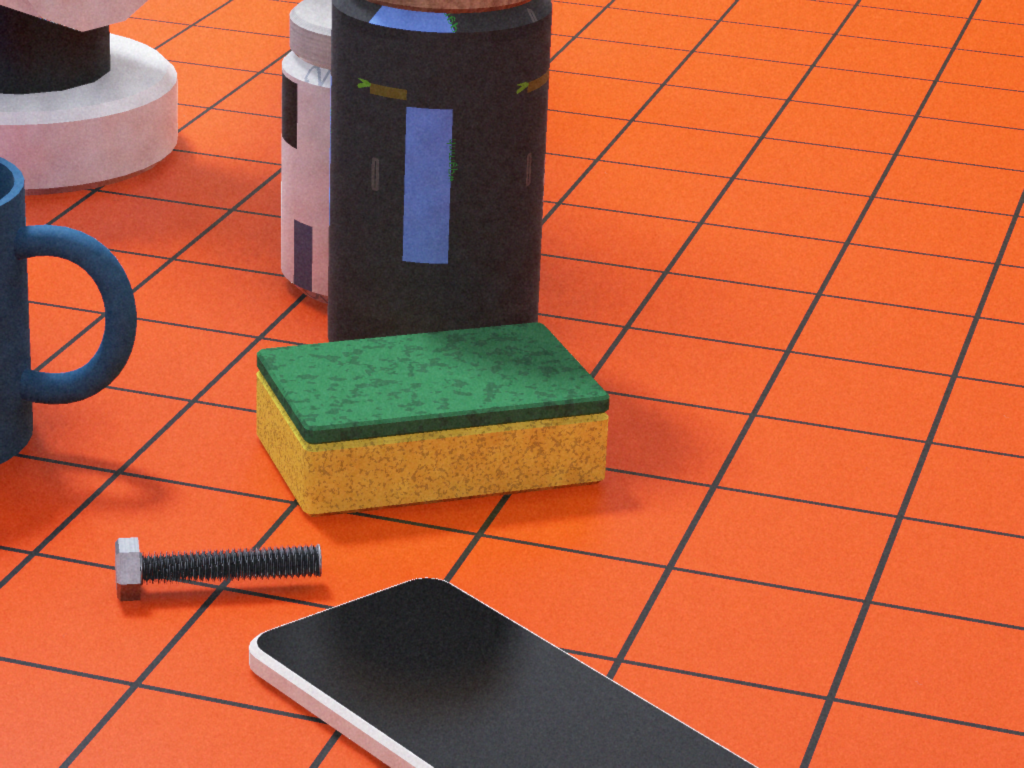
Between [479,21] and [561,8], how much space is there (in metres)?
0.508

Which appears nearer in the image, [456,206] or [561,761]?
[561,761]

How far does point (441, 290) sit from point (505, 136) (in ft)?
0.184

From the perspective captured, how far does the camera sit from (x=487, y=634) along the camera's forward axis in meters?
0.728

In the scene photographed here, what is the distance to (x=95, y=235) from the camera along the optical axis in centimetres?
102.4

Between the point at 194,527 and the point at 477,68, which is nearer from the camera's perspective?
the point at 194,527

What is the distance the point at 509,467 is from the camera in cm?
82.2

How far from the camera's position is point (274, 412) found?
0.830 metres

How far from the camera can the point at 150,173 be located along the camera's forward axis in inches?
43.01

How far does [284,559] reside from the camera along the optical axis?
76.0 centimetres

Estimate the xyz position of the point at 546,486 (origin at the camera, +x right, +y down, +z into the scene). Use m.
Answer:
(0.011, 0.032, 0.829)

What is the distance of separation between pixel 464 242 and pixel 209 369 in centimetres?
10.3

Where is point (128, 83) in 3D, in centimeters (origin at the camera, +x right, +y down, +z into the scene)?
(-15.8, -12.4, 108.8)

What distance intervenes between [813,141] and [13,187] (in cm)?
45.3

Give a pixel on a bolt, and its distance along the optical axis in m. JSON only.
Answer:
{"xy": [209, 565], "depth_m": 0.757}

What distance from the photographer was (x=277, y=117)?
1.168 m

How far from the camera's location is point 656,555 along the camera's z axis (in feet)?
2.604
